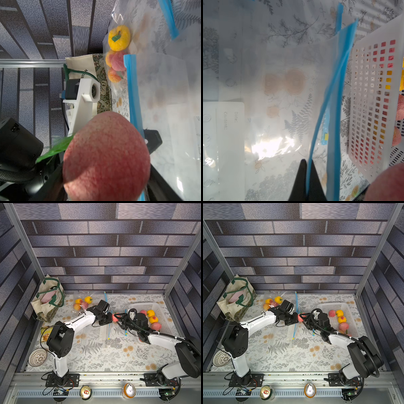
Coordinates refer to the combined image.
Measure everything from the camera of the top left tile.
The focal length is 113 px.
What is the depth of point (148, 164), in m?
0.077
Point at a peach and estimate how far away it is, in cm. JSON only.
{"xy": [107, 156], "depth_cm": 7.2}
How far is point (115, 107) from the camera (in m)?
0.573
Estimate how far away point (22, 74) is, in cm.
70.8
